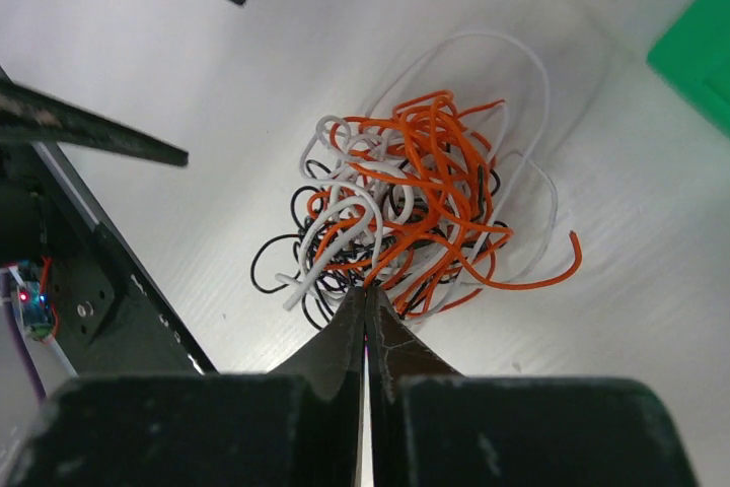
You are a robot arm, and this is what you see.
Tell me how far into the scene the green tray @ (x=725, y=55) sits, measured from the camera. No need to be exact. 108 mm
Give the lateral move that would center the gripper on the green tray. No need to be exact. Right 90 mm
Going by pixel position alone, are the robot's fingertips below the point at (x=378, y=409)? No
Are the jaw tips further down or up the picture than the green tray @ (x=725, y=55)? Down
